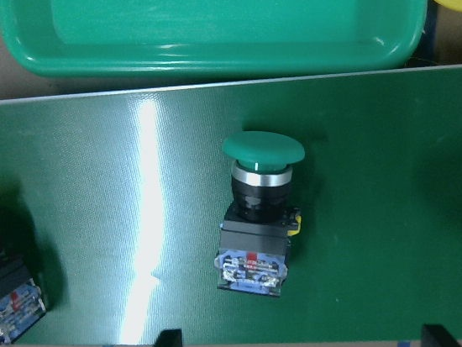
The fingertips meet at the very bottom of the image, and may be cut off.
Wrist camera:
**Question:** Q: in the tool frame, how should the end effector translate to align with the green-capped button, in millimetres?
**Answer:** left by 15 mm, up by 75 mm

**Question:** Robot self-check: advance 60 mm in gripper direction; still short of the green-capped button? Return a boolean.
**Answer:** false

